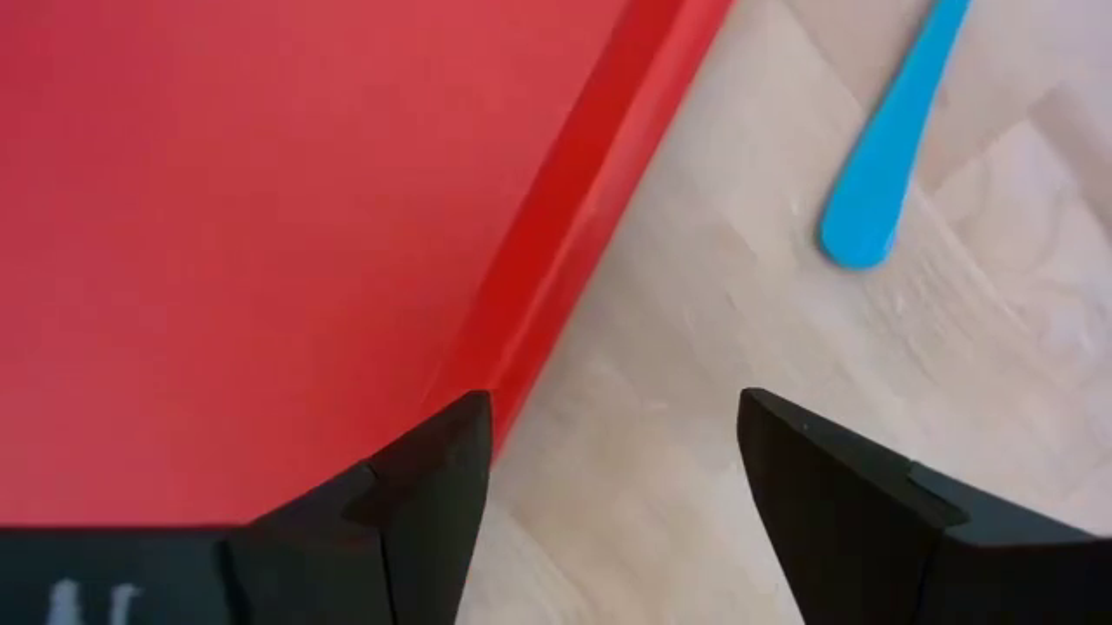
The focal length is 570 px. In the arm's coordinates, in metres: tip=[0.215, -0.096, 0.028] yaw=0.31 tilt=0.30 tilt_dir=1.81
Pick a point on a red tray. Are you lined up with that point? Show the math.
Red tray: pixel (318, 181)
Where the gripper would land: (595, 376)
Offset right in the image ≈ -0.070 m
Offset up in the image ≈ 0.051 m
Image right, in the arm's axes = (cos(yaw), sin(yaw)) = (cos(0.31), sin(0.31)) = (0.952, 0.305)
Image up, in the arm's axes = (-sin(yaw), cos(yaw)) = (-0.305, 0.952)
Move = offset right · image right + offset up · image up = -0.070 · (0.952, 0.305) + 0.051 · (-0.305, 0.952) = (-0.082, 0.027) m
New position = tip + move = (0.215, -0.096) + (-0.082, 0.027) = (0.133, -0.069) m
Distance to move = √((-0.082)² + 0.027²) = 0.086 m
Lined up (within 0.02 m)? 0.086 ≥ 0.02, so no
